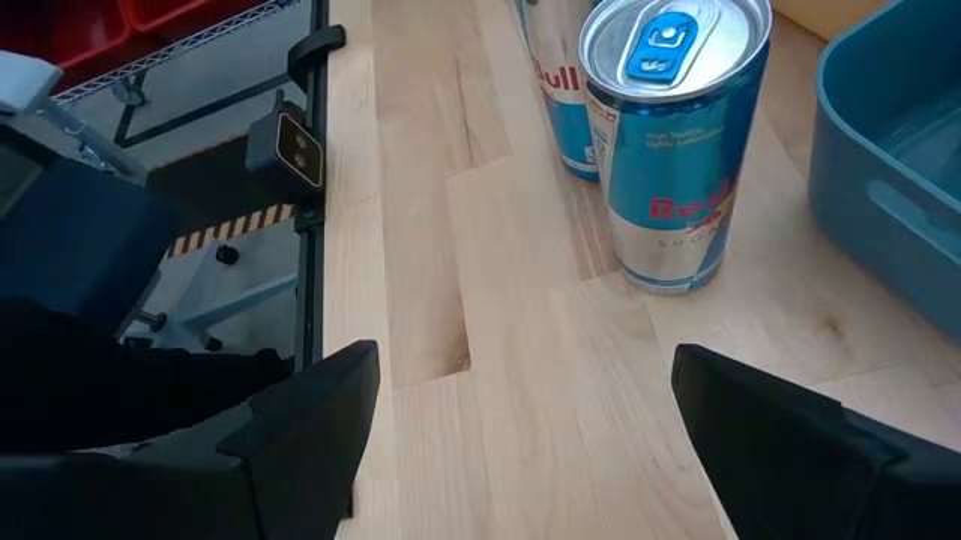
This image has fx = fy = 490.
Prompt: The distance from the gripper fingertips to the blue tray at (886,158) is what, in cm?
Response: 14.2 cm

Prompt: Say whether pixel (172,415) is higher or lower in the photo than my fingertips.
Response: lower

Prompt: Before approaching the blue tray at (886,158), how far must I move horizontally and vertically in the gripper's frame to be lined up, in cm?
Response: right by 12.1 cm, then up by 3.6 cm

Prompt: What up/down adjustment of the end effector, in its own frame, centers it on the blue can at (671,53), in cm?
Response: up by 6.6 cm

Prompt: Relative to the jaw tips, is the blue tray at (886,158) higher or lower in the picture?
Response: higher

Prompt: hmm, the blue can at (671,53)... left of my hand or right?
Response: right

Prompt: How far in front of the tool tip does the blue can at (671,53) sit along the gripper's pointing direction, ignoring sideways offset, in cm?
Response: 5.5 cm

